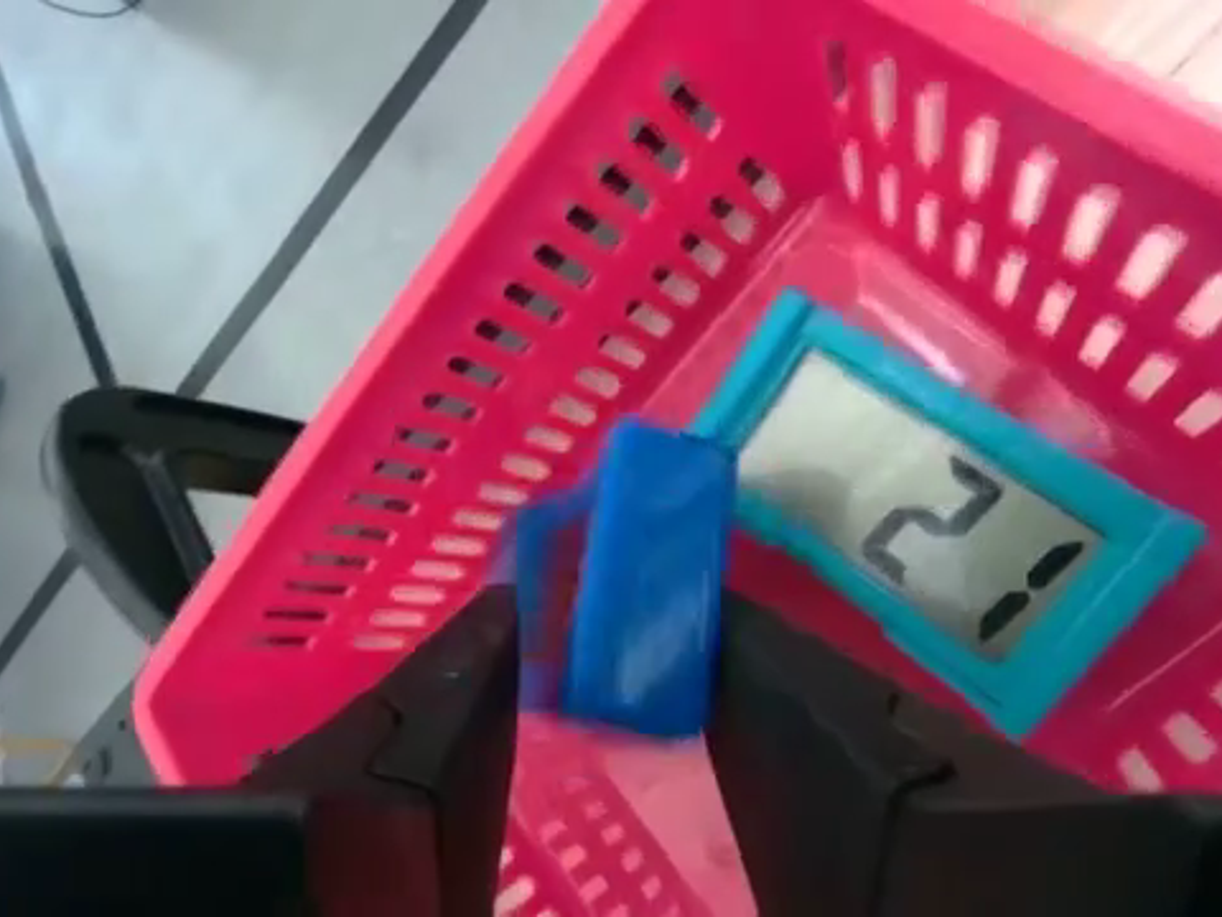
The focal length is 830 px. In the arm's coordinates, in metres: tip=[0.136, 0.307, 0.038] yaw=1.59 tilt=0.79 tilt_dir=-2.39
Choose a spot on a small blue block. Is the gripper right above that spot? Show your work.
Small blue block: pixel (642, 584)
Going straight down, the gripper lands at: (599, 613)
Gap right in the picture ~ 0.013 m
Gap up in the picture ~ 0.002 m
Picture right, in the arm's axes = (cos(yaw), sin(yaw)) = (cos(1.59), sin(1.59)) = (-0.019, 1.000)
Picture up, in the arm's axes = (-sin(yaw), cos(yaw)) = (-1.000, -0.019)
Move = gap right * picture right + gap up * picture up = 0.013 * (-0.019, 1.000) + 0.002 * (-1.000, -0.019) = (-0.002, 0.013) m
Goal = tip + move = (0.136, 0.307) + (-0.002, 0.013) = (0.134, 0.320) m
Distance to move = sqrt((-0.002)**2 + 0.013**2) = 0.013 m
Lined up (within 0.02 m)? 0.013 < 0.02, so yes
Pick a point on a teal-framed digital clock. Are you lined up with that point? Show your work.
Teal-framed digital clock: pixel (953, 510)
Going straight down, the gripper lands at: (599, 613)
Gap right in the picture ~ 0.040 m
Gap up in the picture ~ 0.013 m
Picture right, in the arm's axes = (cos(yaw), sin(yaw)) = (cos(1.59), sin(1.59)) = (-0.019, 1.000)
Picture up, in the arm's axes = (-sin(yaw), cos(yaw)) = (-1.000, -0.019)
Move = gap right * picture right + gap up * picture up = 0.040 * (-0.019, 1.000) + 0.013 * (-1.000, -0.019) = (-0.014, 0.040) m
Goal = tip + move = (0.136, 0.307) + (-0.014, 0.040) = (0.122, 0.347) m
Distance to move = sqrt((-0.014)**2 + 0.040**2) = 0.042 m
Lined up (within 0.02 m)? 0.042 >= 0.02, so no
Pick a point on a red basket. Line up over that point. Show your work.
Red basket: pixel (464, 485)
Going straight down, the gripper lands at: (599, 613)
Gap right in the picture ~ -0.029 m
Gap up in the picture ~ 0.022 m
Picture right, in the arm's axes = (cos(yaw), sin(yaw)) = (cos(1.59), sin(1.59)) = (-0.019, 1.000)
Picture up, in the arm's axes = (-sin(yaw), cos(yaw)) = (-1.000, -0.019)
Move = gap right * picture right + gap up * picture up = -0.029 * (-0.019, 1.000) + 0.022 * (-1.000, -0.019) = (-0.021, -0.029) m
Goal = tip + move = (0.136, 0.307) + (-0.021, -0.029) = (0.115, 0.278) m
Distance to move = sqrt((-0.021)**2 + (-0.029)**2) = 0.036 m
Lined up before the move (within 0.02 m)? 0.036 >= 0.02, so no
